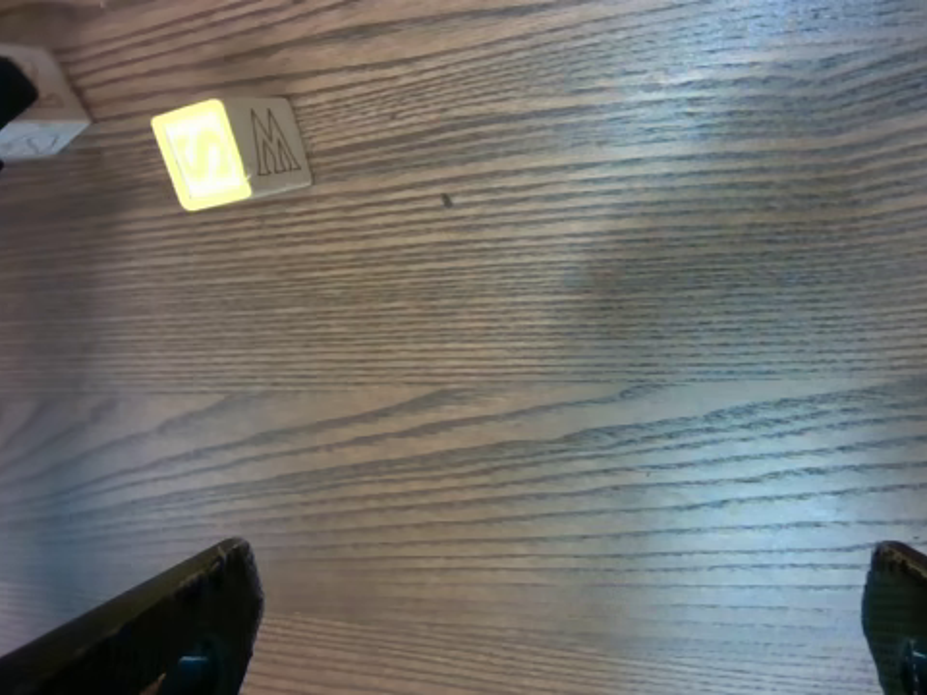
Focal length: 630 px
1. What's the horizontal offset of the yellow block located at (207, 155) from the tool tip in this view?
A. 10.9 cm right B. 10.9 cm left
B.
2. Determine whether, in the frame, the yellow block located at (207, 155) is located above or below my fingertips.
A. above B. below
A.
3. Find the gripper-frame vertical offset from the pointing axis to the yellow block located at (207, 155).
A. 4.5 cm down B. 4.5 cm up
B.
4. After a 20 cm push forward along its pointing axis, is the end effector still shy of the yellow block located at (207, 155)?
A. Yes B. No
B.
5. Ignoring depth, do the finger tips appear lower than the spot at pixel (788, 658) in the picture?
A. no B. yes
A.
